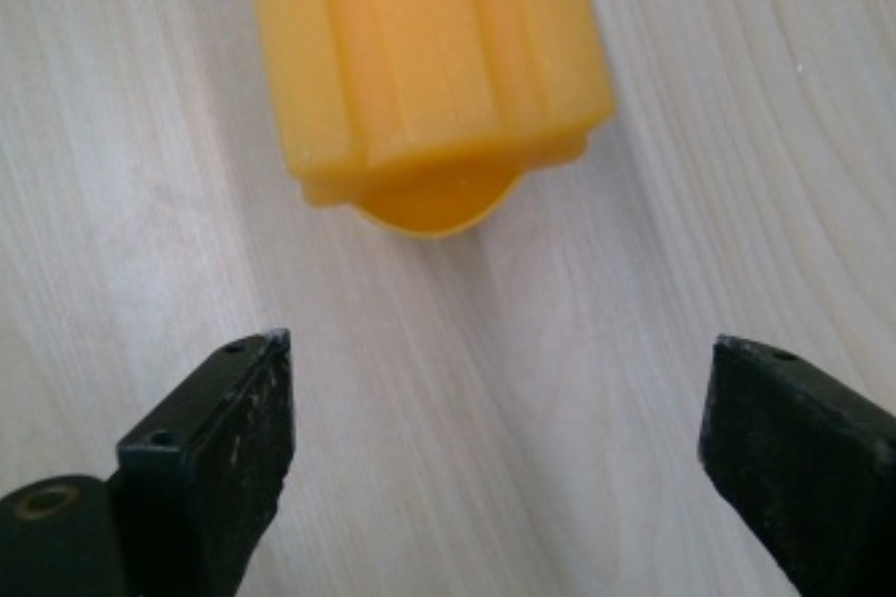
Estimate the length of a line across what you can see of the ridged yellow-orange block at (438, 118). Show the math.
Actual size ~ 6.9 cm
Edges: (278, 118), (604, 118)
Size in the image = 604 - 278 = 326 px
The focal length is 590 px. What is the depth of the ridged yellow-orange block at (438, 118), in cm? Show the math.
Depth = focal length * actual size / size in the image = 590 * 6.9 / 326 = 12.5 cm
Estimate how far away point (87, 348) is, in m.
0.199
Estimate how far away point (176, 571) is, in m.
0.068
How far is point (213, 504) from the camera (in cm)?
7.0
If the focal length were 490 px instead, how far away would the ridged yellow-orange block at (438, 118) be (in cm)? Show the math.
Depth = focal length * actual size / size in the image = 490 * 6.9 / 326 = 10.4 cm
